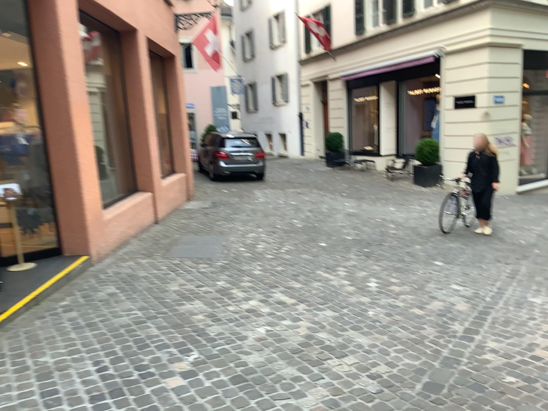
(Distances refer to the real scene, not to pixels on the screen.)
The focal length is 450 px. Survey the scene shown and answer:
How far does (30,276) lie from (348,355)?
301cm

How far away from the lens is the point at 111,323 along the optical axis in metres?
3.35

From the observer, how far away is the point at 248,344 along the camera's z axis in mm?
3041

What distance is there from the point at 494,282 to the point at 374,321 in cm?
182

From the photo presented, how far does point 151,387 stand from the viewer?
2.47 m

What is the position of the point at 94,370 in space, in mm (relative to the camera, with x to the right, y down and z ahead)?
(-1024, 962, 2648)

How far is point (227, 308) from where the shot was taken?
147 inches

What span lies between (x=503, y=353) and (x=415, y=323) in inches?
26.3

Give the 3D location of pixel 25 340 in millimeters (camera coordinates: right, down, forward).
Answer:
(-1620, 895, 3012)

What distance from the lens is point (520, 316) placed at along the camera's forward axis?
3.65 meters

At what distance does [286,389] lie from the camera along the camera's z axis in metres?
2.48

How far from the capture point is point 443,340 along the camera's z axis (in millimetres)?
3207

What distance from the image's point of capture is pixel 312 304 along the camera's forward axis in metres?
3.88

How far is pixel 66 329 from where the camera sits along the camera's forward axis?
3.21 meters

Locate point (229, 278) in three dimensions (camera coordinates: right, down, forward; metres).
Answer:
(-0.41, 0.73, 4.56)
